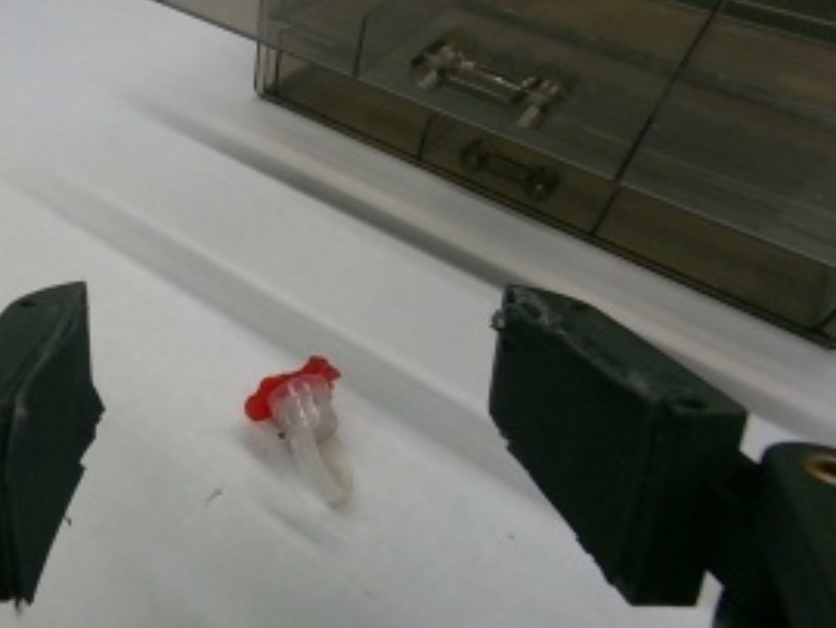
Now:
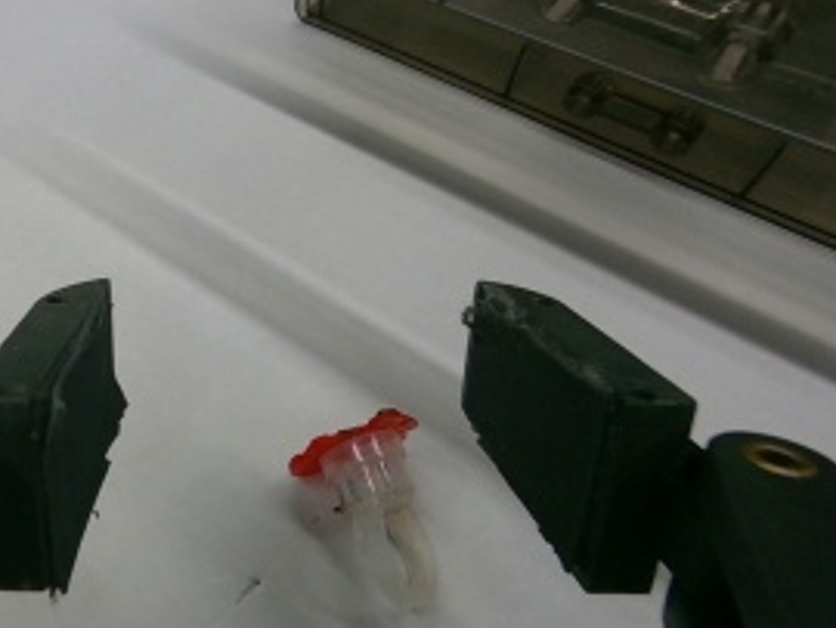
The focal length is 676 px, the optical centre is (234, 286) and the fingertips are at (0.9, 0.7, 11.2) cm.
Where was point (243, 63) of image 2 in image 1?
[212, 127]
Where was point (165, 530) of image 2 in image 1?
[149, 456]
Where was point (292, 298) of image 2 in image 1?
[249, 297]
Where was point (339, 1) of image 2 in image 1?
[290, 82]
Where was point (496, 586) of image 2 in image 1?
[400, 494]
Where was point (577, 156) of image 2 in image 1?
[472, 203]
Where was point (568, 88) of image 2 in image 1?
[461, 150]
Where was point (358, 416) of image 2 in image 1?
[295, 365]
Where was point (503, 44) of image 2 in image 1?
[417, 120]
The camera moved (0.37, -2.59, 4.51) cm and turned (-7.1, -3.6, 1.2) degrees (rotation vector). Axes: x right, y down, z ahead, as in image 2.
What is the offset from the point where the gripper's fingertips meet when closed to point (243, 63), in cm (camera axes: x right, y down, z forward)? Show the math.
Match in image 1: (212, 127)
Lens distortion: small, but there's too little parallax to triangulate reliably
Depth ≈ 23.0 cm
Right of the camera = (x − centre x) × depth ÷ focal length = (243 − 234) × 23.0 ÷ 676 = 0.3 cm
Down from the camera = (y − centre y) × depth ÷ focal length = (63 − 286) × 23.0 ÷ 676 = -7.6 cm
From the fingertips = (right, down, depth) − fingertips = (0.3, -7.6, 23.0) − (0.9, 0.7, 11.2) = (-0.6, -8.3, 11.8) cm
Would the fingertips close on that exact spot? no
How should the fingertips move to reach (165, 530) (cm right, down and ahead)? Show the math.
Match in image 1: (149, 456)
Lens distortion: small
Without the rotation = (149, 456) rotated by (7.1, 3.6, -1.2) degrees = (196, 370)
Disparity in y = 370 − 530 = -160 px
Pixels from centre = 370 − 286 = 84 px
Depth = (focal length × move down − pixels from centre × move ahead) ÷ disparity = (676 × (-2.59) − 84 × 4.51) ÷ (-160) = (-1750.84 − 378.84) ÷ (-160) = -2129.68 ÷ (-160) = 13.3 cm
Right of the camera = (x − centre x) × depth ÷ focal length = (165 − 234) × 13.3 ÷ 676 = -1.4 cm
Down from the camera = (y − centre y) × depth ÷ focal length = (530 − 286) × 13.3 ÷ 676 = 4.8 cm
From the fingertips = (right, down, depth) − fingertips = (-1.4, 4.8, 13.3) − (0.9, 0.7, 11.2) = (-2.3, 4.1, 2.1) cm
Would the fingertips close on that exact spot? no
